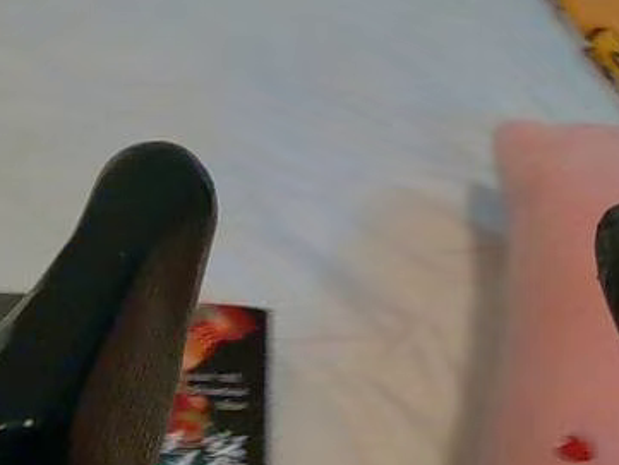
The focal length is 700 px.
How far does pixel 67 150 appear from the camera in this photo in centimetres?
41.3

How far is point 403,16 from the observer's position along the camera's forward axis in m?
0.60

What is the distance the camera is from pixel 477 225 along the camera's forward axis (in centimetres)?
43.0

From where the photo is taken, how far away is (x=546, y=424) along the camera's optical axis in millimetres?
239

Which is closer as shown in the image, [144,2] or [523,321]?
[523,321]

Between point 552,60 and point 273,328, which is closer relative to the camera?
point 273,328

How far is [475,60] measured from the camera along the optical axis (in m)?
0.57

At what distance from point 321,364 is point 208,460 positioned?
0.07 m

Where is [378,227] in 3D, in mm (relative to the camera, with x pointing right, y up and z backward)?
(41, 3, -413)

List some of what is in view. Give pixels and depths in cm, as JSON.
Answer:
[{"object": "booklet", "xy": [218, 434], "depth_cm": 30.1}]

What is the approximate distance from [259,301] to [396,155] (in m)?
0.16

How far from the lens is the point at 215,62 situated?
49.9 centimetres

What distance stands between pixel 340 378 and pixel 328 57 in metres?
0.28

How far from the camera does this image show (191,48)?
1.658ft

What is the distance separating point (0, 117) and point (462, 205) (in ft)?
0.94

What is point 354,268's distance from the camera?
1.270ft

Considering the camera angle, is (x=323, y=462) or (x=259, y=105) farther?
(x=259, y=105)

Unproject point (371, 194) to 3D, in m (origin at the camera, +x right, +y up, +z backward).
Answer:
(0.039, 0.023, -0.431)
